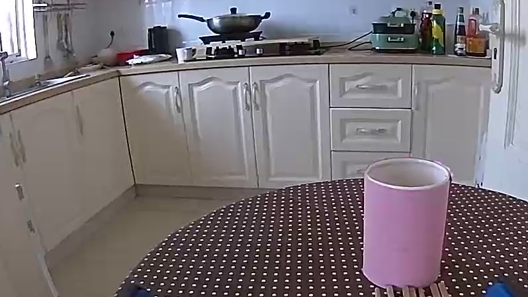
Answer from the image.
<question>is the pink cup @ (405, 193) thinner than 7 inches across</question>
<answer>yep</answer>
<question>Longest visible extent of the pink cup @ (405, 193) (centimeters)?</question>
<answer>around 12.2 centimeters</answer>
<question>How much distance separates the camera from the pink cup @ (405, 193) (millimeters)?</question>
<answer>around 339 millimeters</answer>
